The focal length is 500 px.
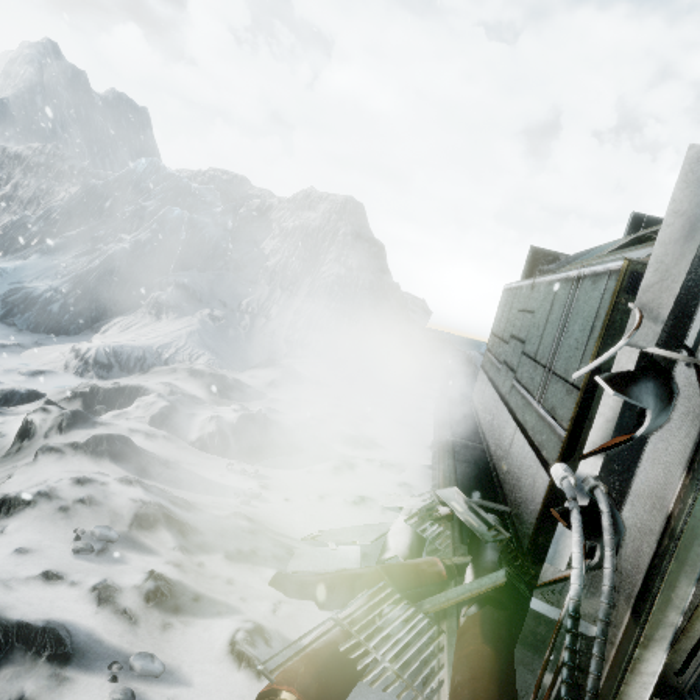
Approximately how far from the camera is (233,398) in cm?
846

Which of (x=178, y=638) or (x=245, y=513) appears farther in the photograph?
(x=245, y=513)

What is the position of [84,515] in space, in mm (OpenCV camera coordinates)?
(-1799, 1149, 3468)

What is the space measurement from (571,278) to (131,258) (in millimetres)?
12412

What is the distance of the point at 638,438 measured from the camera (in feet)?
8.91

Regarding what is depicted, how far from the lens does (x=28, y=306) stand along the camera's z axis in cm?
1278

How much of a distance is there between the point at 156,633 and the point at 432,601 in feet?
6.00

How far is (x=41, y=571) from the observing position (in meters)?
2.88

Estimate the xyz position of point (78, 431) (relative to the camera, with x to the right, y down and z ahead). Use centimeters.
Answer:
(-295, 92, 565)

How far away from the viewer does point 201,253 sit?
15575mm

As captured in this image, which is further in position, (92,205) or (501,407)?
(92,205)

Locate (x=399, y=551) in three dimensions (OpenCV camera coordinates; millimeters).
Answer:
(429, 1715, 4063)

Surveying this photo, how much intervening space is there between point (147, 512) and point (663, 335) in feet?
11.7

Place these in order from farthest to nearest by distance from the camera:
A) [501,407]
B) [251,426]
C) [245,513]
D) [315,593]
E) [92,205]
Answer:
[92,205] > [501,407] > [251,426] > [245,513] > [315,593]

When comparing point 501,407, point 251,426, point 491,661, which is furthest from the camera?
point 501,407

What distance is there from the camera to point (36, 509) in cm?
342

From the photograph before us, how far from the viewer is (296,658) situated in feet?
8.21

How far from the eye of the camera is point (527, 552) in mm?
4094

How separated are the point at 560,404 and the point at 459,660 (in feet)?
7.96

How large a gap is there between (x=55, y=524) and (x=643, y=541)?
143 inches

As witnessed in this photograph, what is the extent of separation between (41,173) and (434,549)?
71.1 ft

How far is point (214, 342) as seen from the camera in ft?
41.7

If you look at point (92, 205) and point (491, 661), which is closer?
point (491, 661)
